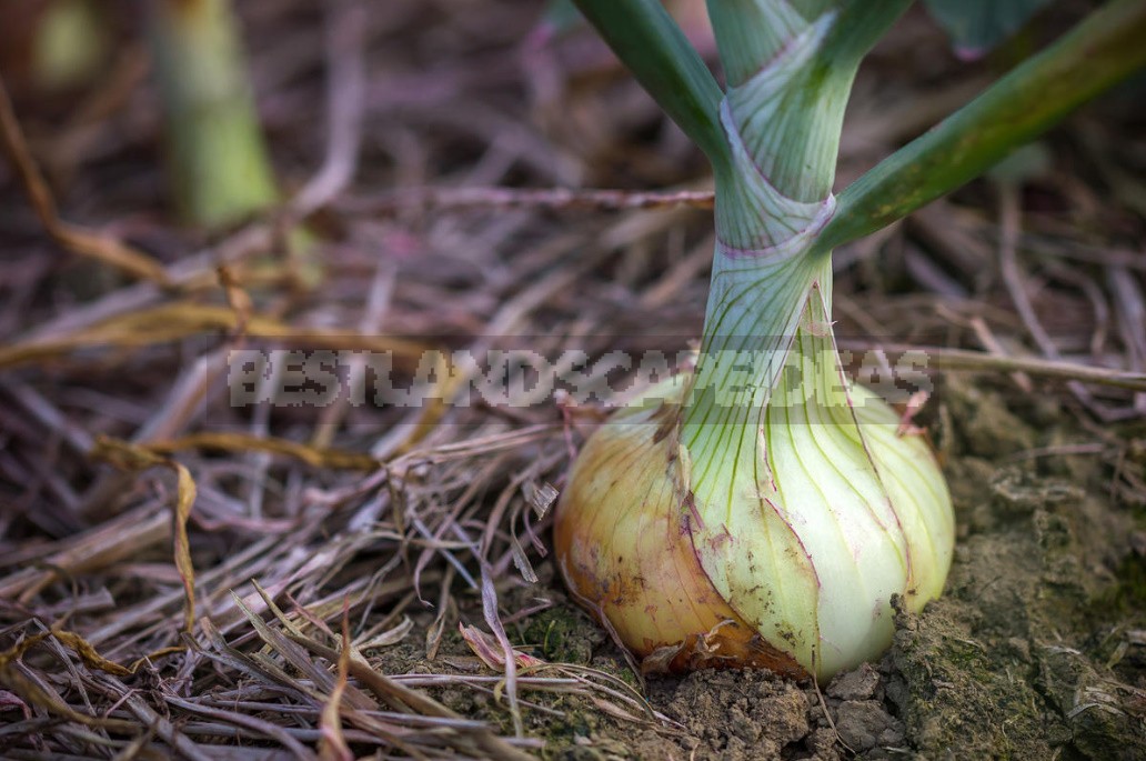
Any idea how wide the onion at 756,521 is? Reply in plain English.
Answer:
The onion at 756,521 is approximately 80 millimeters in width.
